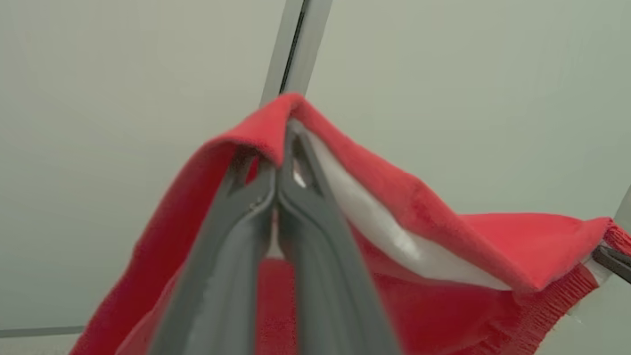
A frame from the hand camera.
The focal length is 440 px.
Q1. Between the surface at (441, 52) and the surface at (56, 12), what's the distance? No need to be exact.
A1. The straight-line distance between the surface at (441, 52) and the surface at (56, 12) is 67 cm.

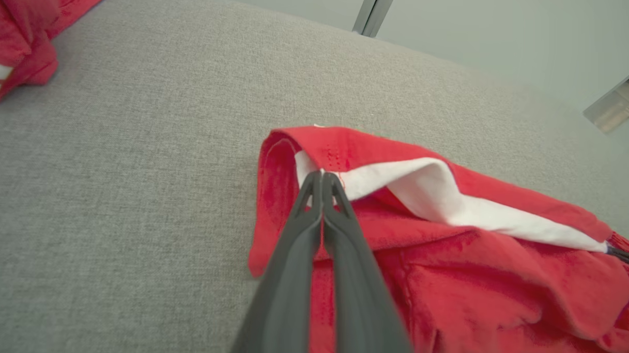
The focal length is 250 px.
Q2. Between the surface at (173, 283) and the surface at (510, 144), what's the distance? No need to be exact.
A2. The straight-line distance between the surface at (173, 283) and the surface at (510, 144) is 34 cm.

